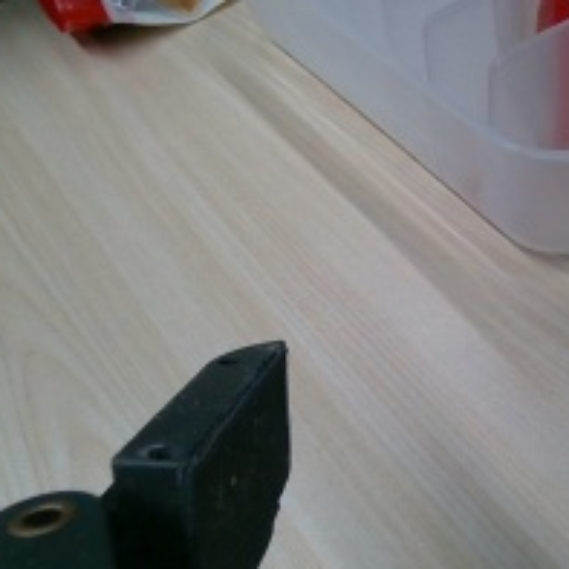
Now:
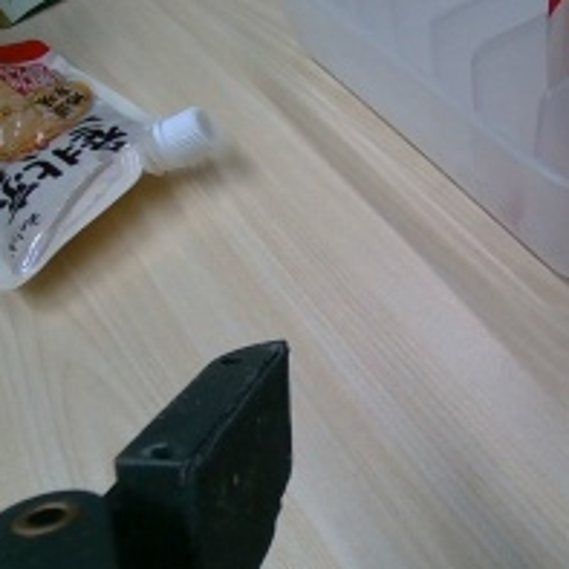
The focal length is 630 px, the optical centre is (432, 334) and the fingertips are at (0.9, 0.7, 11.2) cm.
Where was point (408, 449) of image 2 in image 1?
[375, 425]
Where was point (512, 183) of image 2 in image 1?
[469, 154]
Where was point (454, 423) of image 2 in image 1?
[419, 396]
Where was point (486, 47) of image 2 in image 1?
[437, 17]
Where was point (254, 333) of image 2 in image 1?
[217, 315]
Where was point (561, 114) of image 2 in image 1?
[512, 80]
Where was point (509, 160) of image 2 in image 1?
[463, 129]
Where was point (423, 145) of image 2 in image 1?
[384, 124]
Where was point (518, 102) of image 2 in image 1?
[471, 72]
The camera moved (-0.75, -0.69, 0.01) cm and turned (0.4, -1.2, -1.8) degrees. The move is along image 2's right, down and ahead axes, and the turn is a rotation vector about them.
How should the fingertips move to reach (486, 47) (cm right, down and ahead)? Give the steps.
Match in image 1: (437, 17)
Lens distortion: small
Without the rotation = (437, 17) rotated by (-0.4, 1.2, 1.8) degrees = (460, 23)
Parallax in x = 460 - 486 = -26 px
Pixels from centre = 460 - 432 = 28 px
Depth = (focal length × move right - pixels from centre × move ahead) / parallax = (630 × (-0.75) - 28 × 0.01) / (-26) = (-472.5 - 0.28) / (-26) = -472.78 / (-26) = 18.2 cm
Right of the camera = (x - centre x) × depth / focal length = (486 - 432) × 18.2 / 630 = 1.6 cm
Down from the camera = (y - centre y) × depth / focal length = (47 - 334) × 18.2 / 630 = -8.3 cm
From the fingertips = (right, down, depth) - fingertips = (1.6, -8.3, 18.2) - (0.9, 0.7, 11.2) = (0.7, -9.0, 7.0) cm
If I closed now, would that point be between the fingertips? no
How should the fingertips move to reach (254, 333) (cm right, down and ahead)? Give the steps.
Match in image 1: (217, 315)
Lens distortion: small
Without the rotation = (217, 315) rotated by (-0.4, 1.2, 1.8) degrees = (232, 313)
Parallax in x = 232 - 254 = -22 px
Pixels from centre = 232 - 432 = -200 px
Depth = (focal length × move right - pixels from centre × move ahead) / parallax = (630 × (-0.75) - (-200) × 0.01) / (-22) = (-472.5 - (-2)) / (-22) = -470.5 / (-22) = 21.4 cm
Right of the camera = (x - centre x) × depth / focal length = (254 - 432) × 21.4 / 630 = -6.0 cm
Down from the camera = (y - centre y) × depth / focal length = (333 - 334) × 21.4 / 630 = 0.0 cm
From the fingertips = (right, down, depth) - fingertips = (-6.0, 0.0, 21.4) - (0.9, 0.7, 11.2) = (-6.9, -0.7, 10.2) cm
If I closed now, would that point be between the fingertips? no
